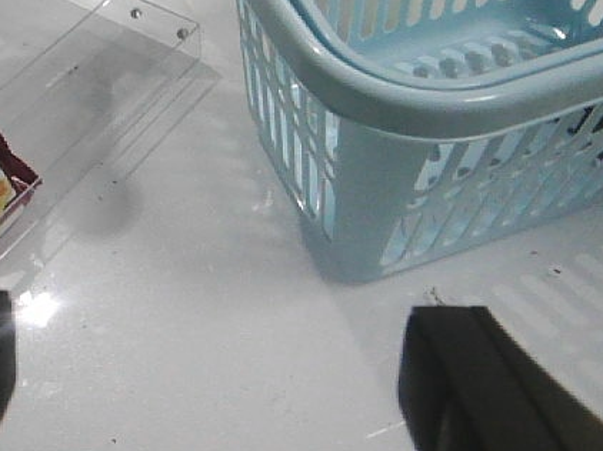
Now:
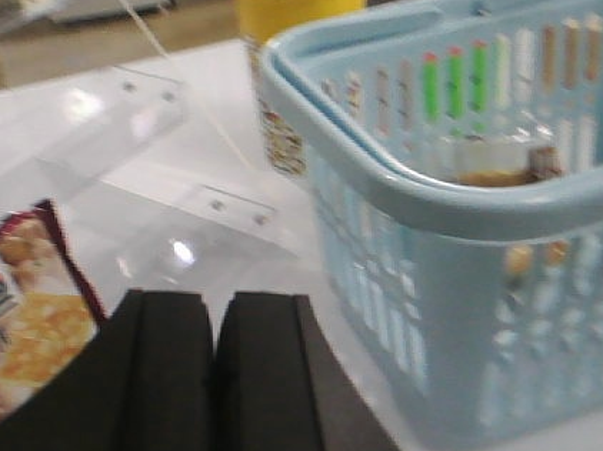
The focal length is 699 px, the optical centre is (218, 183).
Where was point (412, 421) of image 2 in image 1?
[321, 259]
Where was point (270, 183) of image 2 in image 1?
out of view
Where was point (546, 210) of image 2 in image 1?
[482, 108]
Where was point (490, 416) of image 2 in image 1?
[395, 261]
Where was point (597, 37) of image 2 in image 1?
out of view
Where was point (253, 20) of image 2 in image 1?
out of view
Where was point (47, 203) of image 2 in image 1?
out of view
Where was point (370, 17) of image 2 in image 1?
out of view
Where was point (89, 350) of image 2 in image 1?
on the gripper
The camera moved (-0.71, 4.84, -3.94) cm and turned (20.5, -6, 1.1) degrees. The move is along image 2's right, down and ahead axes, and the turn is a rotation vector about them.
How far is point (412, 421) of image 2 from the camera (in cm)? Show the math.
Match in image 1: (321, 259)
Lens distortion: small
With the camera's turn undone = (321, 259) rotated by (-20.5, 6, -1.1) degrees = (419, 537)
Disparity in y = 537 - 421 = 116 px
Pixels from centre = 537 - 183 = 354 px
Depth = (focal length · move down - pixels from centre · move ahead) / disparity = (699 · 4.84 - 354 · (-3.94)) / 116 = (3383.16 - (-1394.76)) / 116 = 4777.92 / 116 = 41.2 cm
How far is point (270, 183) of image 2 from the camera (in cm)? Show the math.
Match in image 1: out of view, so can't triangulate
Depth ≈ 65.1 cm
